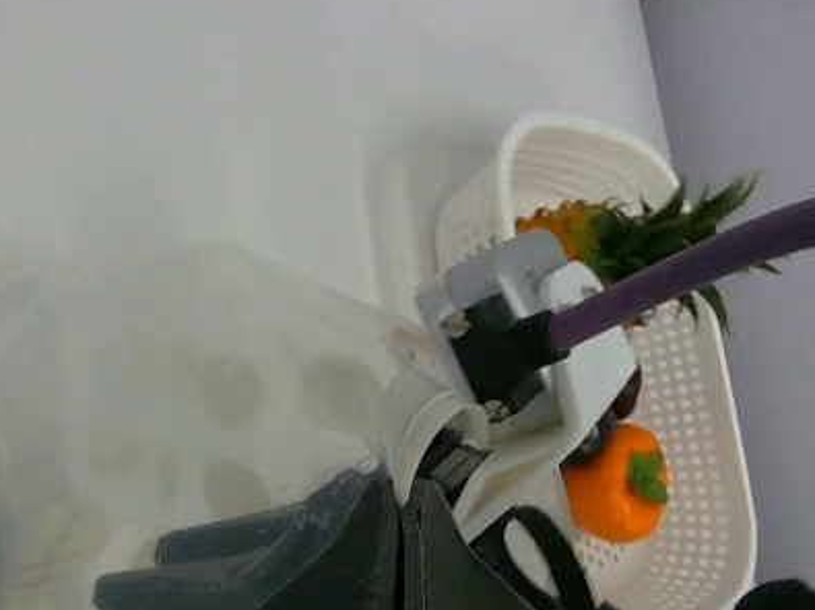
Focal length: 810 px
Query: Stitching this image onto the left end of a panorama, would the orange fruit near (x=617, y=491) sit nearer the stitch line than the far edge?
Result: yes
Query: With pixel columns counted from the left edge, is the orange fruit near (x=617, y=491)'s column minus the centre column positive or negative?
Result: positive
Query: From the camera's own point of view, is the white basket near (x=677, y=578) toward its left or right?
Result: right
